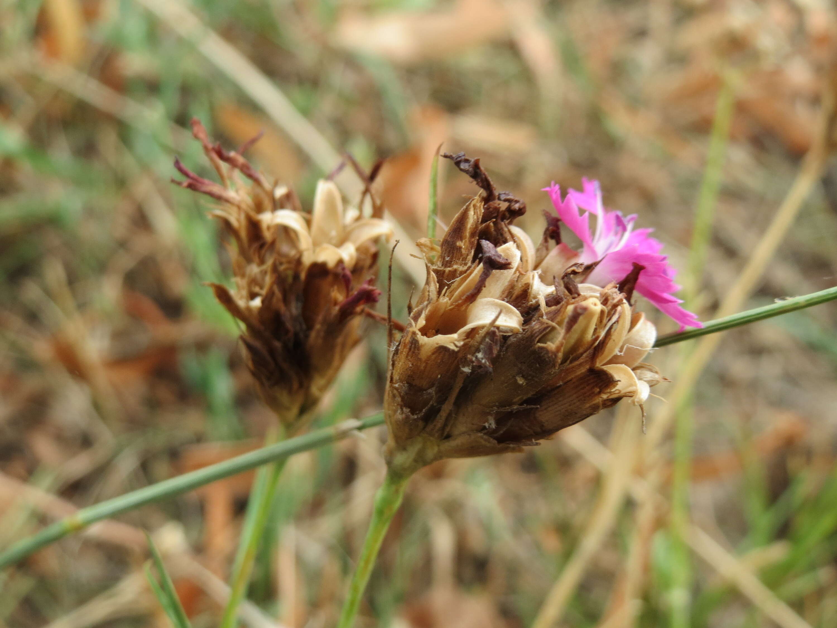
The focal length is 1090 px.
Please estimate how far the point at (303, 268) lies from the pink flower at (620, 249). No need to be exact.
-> 1 inch
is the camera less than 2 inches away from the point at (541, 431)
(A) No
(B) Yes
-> (A) No
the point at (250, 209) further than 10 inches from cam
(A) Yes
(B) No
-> (B) No
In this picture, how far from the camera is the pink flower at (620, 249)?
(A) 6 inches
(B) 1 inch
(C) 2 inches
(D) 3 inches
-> (D) 3 inches
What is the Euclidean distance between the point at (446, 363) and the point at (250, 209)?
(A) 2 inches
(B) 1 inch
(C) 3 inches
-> (B) 1 inch
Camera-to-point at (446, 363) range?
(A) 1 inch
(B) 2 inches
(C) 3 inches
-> (C) 3 inches
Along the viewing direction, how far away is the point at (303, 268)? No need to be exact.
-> 4 inches
